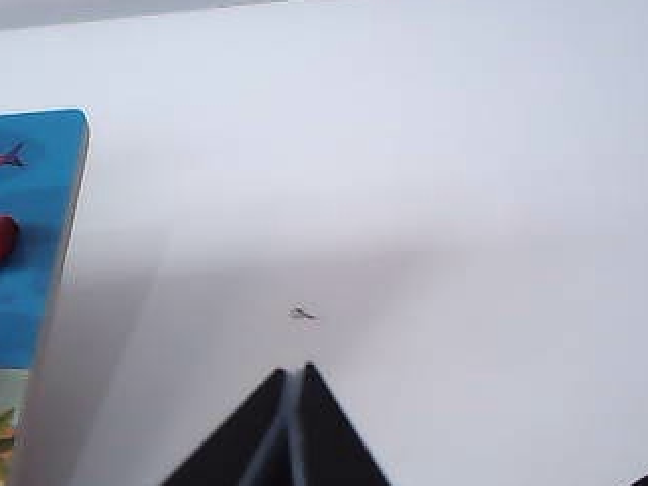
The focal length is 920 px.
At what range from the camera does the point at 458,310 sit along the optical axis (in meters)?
0.293

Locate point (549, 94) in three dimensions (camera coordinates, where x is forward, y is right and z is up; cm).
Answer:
(39.5, 9.8, 6.4)

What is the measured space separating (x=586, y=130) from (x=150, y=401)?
20.3 cm

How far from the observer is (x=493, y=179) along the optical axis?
1.147 feet

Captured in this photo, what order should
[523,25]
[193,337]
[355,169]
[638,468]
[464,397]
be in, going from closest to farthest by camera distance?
[638,468]
[464,397]
[193,337]
[355,169]
[523,25]

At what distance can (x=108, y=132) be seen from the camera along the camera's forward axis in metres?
0.437

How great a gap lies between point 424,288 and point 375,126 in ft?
0.375

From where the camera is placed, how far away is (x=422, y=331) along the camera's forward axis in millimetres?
288

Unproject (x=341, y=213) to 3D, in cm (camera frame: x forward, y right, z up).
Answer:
(34.7, 0.7, 1.1)

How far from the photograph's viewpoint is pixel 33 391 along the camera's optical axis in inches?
9.82

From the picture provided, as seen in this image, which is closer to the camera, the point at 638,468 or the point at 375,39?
the point at 638,468

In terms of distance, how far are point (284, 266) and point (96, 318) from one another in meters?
0.067

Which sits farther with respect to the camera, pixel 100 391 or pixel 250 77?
pixel 250 77

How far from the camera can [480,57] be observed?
17.12 inches

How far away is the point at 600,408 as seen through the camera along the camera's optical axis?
0.825 feet

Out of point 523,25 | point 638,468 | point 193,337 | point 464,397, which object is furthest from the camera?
point 523,25

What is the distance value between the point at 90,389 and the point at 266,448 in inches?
8.02

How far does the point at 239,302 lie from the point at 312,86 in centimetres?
16.0

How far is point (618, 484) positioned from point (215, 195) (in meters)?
0.201

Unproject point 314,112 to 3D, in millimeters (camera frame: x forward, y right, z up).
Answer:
(418, -4, 60)

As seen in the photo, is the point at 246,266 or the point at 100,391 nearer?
the point at 100,391

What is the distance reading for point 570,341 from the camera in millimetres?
274

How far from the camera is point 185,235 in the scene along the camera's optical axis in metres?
0.353
